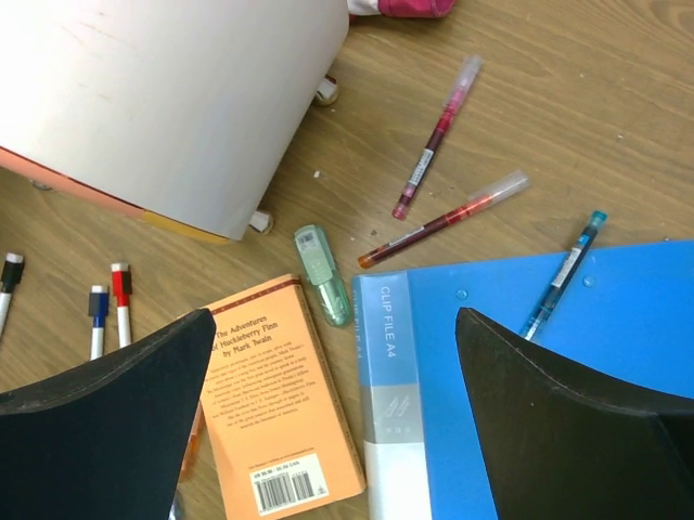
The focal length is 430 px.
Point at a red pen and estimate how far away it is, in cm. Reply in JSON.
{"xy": [453, 102], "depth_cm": 33.4}
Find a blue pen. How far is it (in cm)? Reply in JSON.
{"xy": [560, 282], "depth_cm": 29.0}
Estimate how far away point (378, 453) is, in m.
0.314
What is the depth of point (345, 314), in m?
0.340
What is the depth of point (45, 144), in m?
0.158
